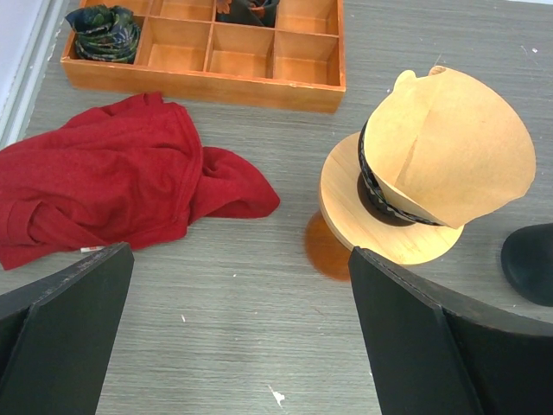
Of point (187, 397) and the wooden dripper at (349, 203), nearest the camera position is the wooden dripper at (349, 203).
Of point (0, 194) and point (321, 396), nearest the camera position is point (0, 194).
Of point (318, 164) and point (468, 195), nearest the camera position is point (468, 195).
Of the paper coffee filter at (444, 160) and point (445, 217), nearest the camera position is point (445, 217).
